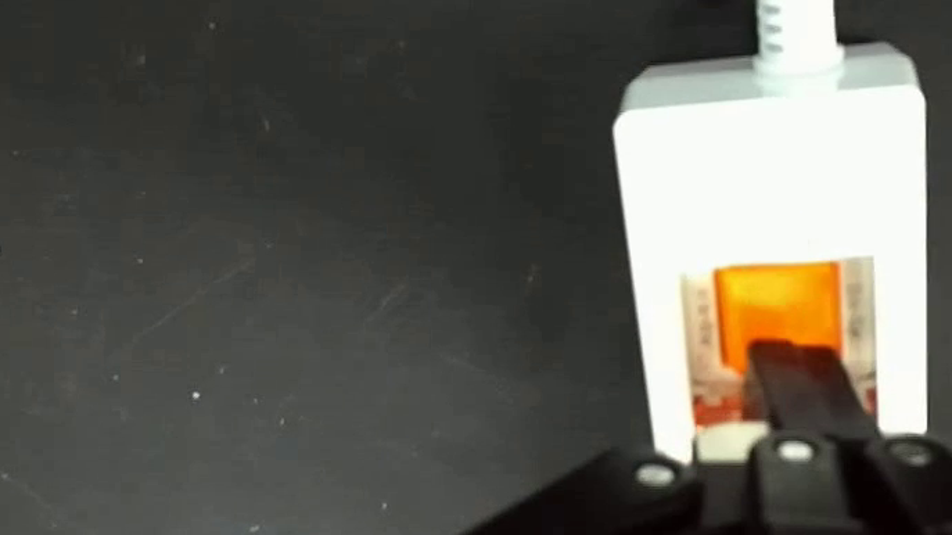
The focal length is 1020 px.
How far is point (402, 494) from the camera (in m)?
0.254
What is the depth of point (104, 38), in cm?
21.4
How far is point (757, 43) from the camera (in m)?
0.195
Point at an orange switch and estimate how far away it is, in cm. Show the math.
Location: (778, 298)
Edge pixels: (720, 322), (840, 309)
Span in the image = sqrt((840 - 720)^2 + (322 - 309)^2) = 121 px
True span ≈ 2.1 cm
Distance = focal length * true span / span in the image = 1020 * 2.1 / 121 = 17.7 cm
